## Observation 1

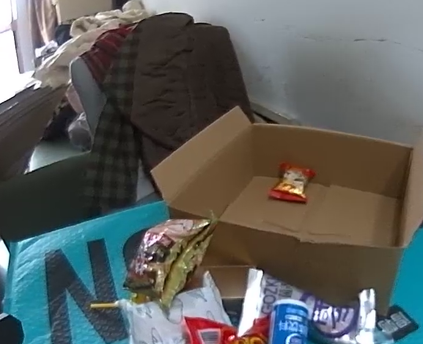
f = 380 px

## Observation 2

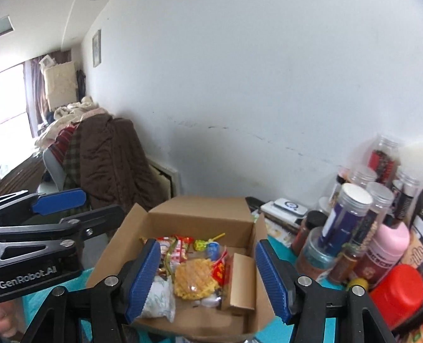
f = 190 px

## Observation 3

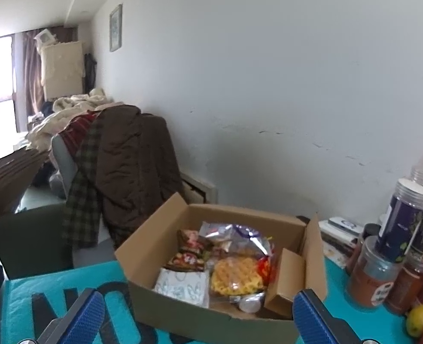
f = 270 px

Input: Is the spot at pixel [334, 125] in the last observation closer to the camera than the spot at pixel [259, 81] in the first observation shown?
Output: Yes.
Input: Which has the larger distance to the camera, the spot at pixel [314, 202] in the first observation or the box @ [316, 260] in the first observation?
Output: spot at pixel [314, 202] in the first observation
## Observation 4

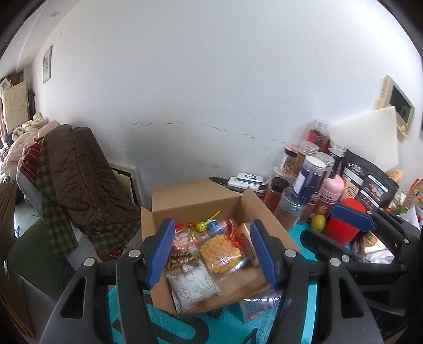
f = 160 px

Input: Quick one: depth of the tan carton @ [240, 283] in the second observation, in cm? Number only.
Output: 26.4
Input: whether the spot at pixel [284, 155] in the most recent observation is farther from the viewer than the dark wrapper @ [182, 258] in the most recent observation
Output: Yes.
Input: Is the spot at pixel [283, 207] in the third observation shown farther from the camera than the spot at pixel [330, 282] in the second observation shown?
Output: Yes.
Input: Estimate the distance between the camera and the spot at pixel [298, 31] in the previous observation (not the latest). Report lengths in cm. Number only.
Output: 62.4
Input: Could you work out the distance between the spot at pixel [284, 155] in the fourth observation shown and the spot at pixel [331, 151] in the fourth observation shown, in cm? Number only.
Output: 16.4
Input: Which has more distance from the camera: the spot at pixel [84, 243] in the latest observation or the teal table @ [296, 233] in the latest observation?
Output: spot at pixel [84, 243] in the latest observation
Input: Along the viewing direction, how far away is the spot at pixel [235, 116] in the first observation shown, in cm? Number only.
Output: 53.2
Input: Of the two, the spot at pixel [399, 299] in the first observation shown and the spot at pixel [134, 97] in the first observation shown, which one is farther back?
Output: spot at pixel [134, 97] in the first observation shown
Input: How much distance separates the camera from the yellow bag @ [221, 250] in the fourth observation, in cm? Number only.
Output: 32.0
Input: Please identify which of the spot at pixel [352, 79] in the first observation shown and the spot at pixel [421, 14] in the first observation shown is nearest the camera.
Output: spot at pixel [421, 14] in the first observation shown
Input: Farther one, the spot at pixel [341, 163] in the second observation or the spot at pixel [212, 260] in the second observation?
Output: spot at pixel [341, 163] in the second observation
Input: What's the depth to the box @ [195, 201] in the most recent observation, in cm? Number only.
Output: 39.8
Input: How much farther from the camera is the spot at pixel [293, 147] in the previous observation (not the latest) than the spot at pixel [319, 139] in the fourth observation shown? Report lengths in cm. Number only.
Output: 30.8
